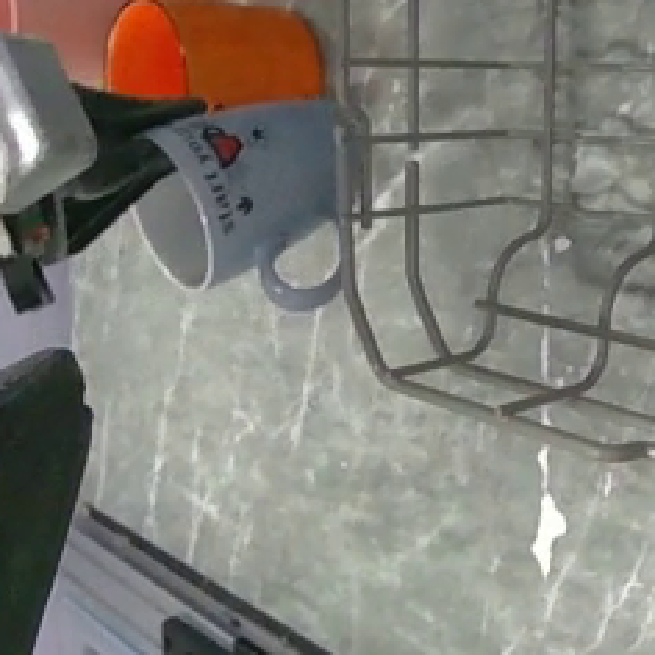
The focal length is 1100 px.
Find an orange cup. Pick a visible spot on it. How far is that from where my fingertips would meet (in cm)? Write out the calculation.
Where the fingertips would meet: at (428, 365), depth ≈ 14.9 cm
Orange cup: at (223, 54), depth ≈ 53.4 cm
Ahead = object depth - fingertip depth = 53.4 - 14.9 = 38.5 cm
Right of the fingertips ≈ -10.8 cm
Down from the fingertips ≈ -10.9 cm
Straight-line distance = √(ahead² + right² + down²) = √(38.5² + (-10.8)² + (-10.9)²) = 41.4 cm
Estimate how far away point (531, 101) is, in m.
0.473
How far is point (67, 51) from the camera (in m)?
0.586
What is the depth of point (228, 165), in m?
0.421
